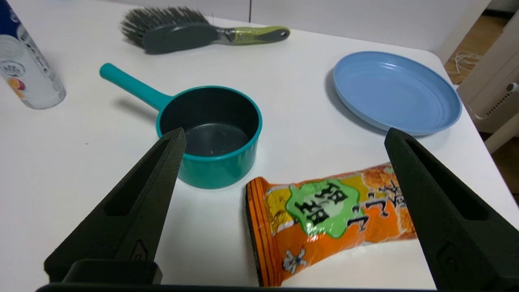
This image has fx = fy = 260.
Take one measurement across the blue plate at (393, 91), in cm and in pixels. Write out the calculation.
Physical size: about 19.4 cm
Opposite edges: (333, 71), (458, 117)
Apparent size = sqrt((458 - 333)^2 + (117 - 71)^2) = 133 px
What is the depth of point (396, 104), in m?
0.422
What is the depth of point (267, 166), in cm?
32.8
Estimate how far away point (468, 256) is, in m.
0.066
